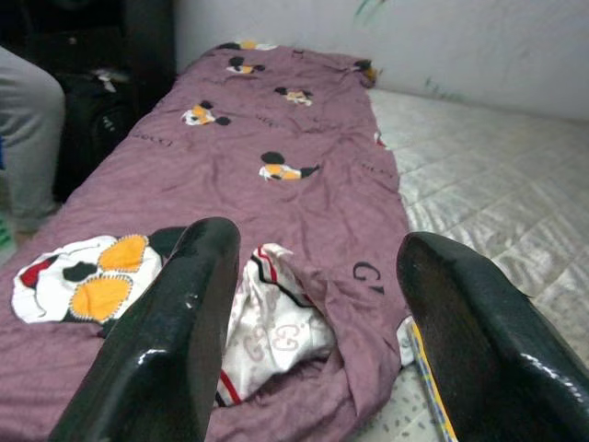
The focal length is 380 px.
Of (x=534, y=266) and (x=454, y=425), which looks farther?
(x=534, y=266)

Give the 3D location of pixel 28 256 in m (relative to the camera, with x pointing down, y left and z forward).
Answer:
(0.045, 0.379, 0.524)

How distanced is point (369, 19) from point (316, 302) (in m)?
1.24

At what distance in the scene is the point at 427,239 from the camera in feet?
0.30

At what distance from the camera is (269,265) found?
0.46 meters

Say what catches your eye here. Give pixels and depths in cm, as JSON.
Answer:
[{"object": "white patterned cloth", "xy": [271, 326], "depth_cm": 43.7}]

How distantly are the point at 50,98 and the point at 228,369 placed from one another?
2.857 feet

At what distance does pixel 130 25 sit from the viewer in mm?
1064

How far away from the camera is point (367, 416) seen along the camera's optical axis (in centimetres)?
34.3

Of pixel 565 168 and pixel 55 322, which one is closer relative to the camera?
pixel 55 322

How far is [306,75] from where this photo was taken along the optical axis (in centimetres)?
128.9

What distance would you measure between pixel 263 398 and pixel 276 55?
122.5 centimetres

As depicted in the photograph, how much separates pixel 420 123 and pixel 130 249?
991 millimetres

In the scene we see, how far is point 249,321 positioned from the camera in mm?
401

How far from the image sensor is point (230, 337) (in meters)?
0.39

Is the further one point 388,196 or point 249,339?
point 388,196

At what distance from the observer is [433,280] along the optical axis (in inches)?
3.30

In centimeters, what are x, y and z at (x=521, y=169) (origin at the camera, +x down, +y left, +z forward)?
(-15.0, -62.2, 103.0)
